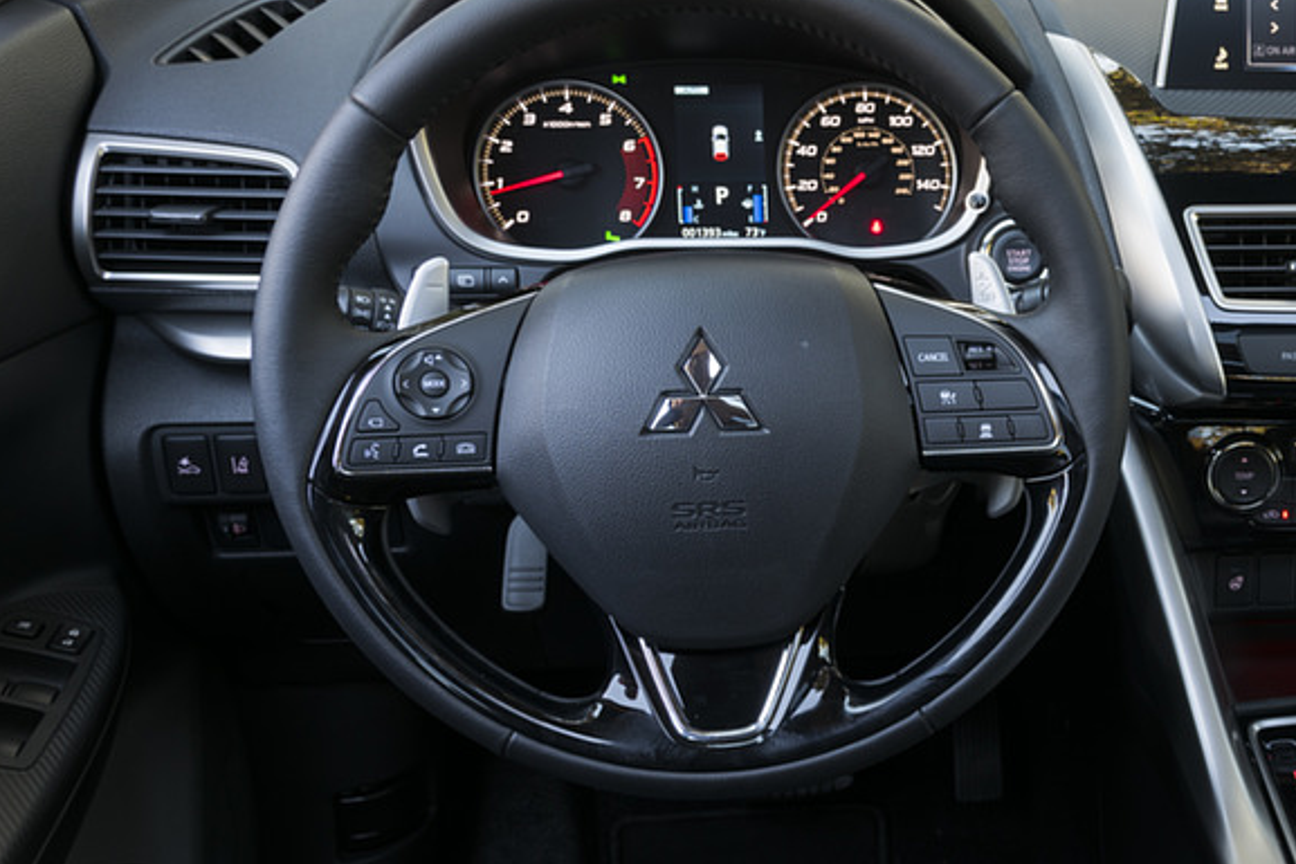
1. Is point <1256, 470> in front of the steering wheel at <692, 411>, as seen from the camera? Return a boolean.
false
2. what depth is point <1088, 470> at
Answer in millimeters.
910 mm or so.
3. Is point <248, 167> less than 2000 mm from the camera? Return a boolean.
true
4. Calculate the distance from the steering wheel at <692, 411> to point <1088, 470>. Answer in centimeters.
Approximately 16.0 cm.
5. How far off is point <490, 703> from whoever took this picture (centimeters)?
The camera is 90.6 cm from point <490, 703>.
